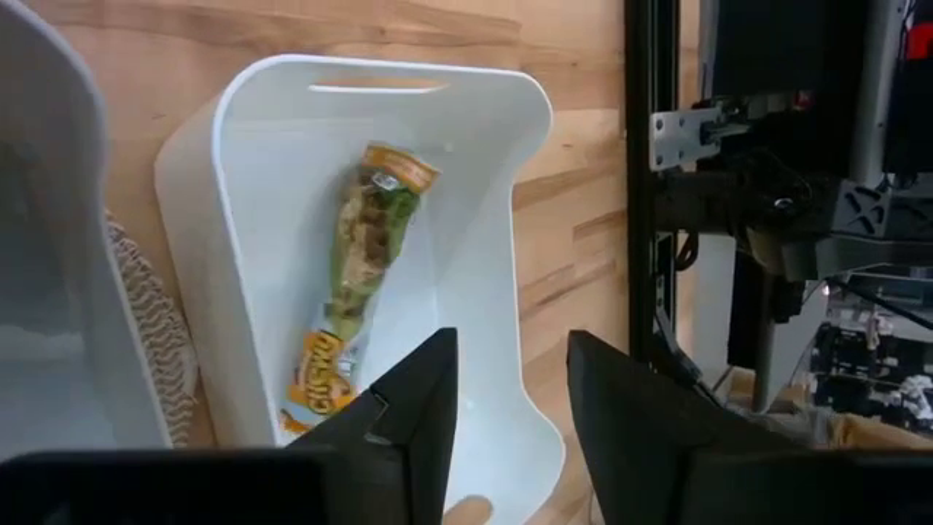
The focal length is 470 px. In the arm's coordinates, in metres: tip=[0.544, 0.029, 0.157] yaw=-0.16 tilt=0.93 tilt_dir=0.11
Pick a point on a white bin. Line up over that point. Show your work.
White bin: at (496, 250)
Going straight down, the gripper lands at: (249, 290)
Error right in the image ≈ 0.099 m
Error up in the image ≈ 0.011 m
Image right, in the arm's axes = (cos(yaw), sin(yaw)) = (cos(-0.16), sin(-0.16)) = (0.987, -0.159)
Image up, in the arm's axes = (-sin(yaw), cos(yaw)) = (0.159, 0.987)
Move = error right × image right + error up × image up = 0.099 × (0.987, -0.159) + 0.011 × (0.159, 0.987) = (0.099, -0.005) m
Goal = tip + move = (0.544, 0.029) + (0.099, -0.005) = (0.643, 0.024) m
Distance to move = √(0.099² + (-0.005)²) = 0.099 m
Lined up already (within 0.02 m)? 0.099 ≥ 0.02, so no
